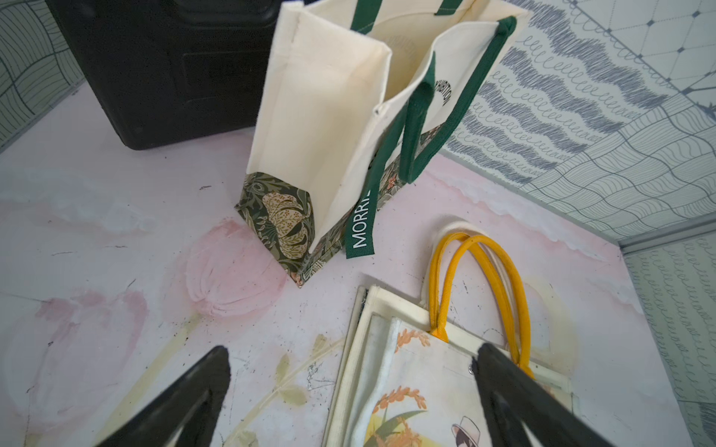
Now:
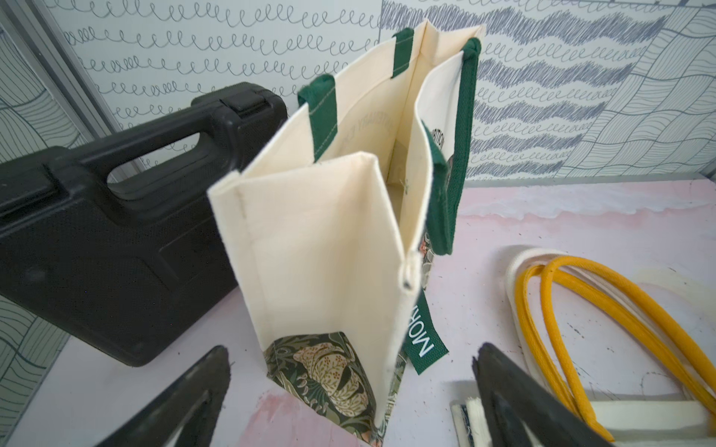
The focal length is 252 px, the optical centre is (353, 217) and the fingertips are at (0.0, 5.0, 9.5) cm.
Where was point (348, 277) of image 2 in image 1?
[332, 141]
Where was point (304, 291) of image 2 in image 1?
[297, 138]
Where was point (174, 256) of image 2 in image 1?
[193, 70]
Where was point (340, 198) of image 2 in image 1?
[355, 70]
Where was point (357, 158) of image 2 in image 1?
[379, 46]
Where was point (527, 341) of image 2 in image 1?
[430, 274]
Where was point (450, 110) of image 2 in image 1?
[466, 72]
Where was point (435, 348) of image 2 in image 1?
[366, 247]
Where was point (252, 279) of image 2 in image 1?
[271, 101]
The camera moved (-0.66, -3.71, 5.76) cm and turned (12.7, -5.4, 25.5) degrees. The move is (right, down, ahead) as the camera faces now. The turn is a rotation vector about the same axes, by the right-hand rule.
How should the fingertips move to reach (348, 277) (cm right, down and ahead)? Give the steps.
In image 1: (332, 141)
Lens distortion: small, but non-square pixels can throw off triangulation
Depth by eye ≈ 14.6 cm
Right of the camera ≈ -0.3 cm
Down from the camera ≈ 3.3 cm
Offset = (right, down, depth) - fingertips = (-0.3, 3.3, 14.6) - (0.0, 5.0, 9.5) = (-0.3, -1.7, 5.1) cm
Between the fingers? no
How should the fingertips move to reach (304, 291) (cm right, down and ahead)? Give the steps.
In image 1: (297, 138)
Lens distortion: small, but non-square pixels can throw off triangulation
Depth by eye ≈ 14.6 cm
Right of the camera ≈ -2.8 cm
Down from the camera ≈ 4.0 cm
Offset = (right, down, depth) - fingertips = (-2.8, 4.0, 14.6) - (0.0, 5.0, 9.5) = (-2.8, -1.0, 5.1) cm
Between the fingers? no
